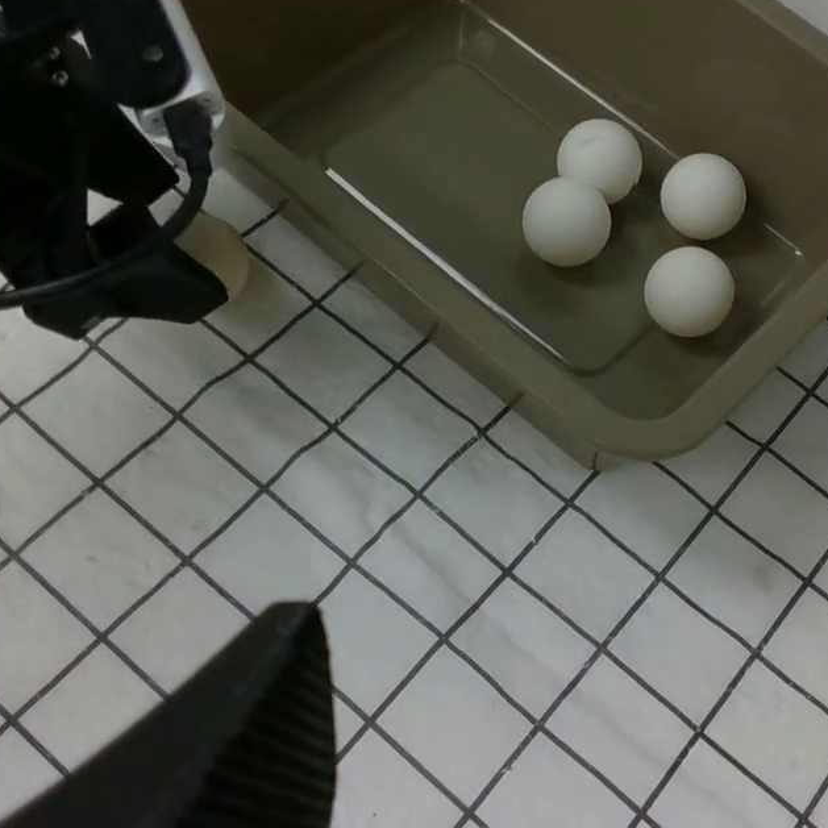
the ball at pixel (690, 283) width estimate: 4.0 centimetres
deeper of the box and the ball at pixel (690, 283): The box
